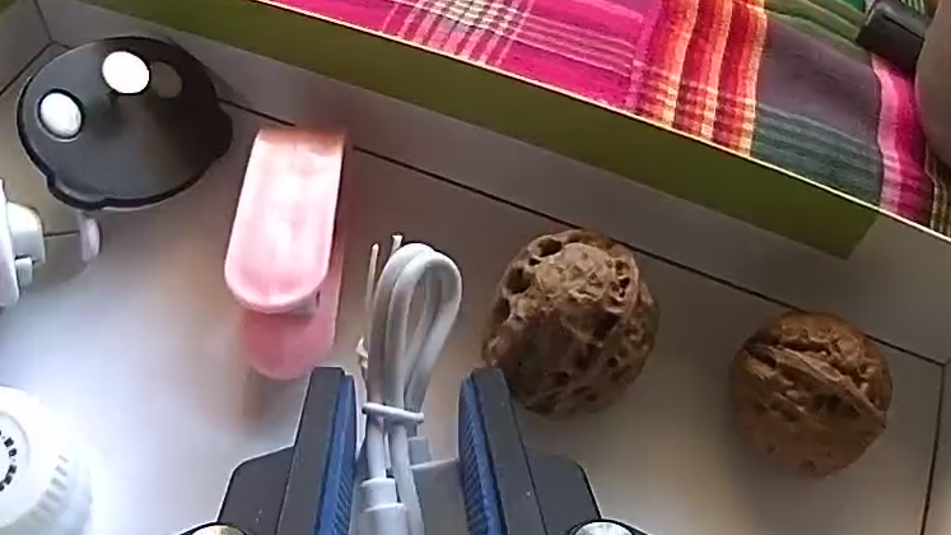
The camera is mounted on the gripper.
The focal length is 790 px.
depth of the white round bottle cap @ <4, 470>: 10.8 centimeters
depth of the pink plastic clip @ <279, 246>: 12.7 centimeters
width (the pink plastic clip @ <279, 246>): 1.9 centimeters
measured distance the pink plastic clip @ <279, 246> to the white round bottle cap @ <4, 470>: 5.9 centimeters
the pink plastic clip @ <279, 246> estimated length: 4.5 centimeters
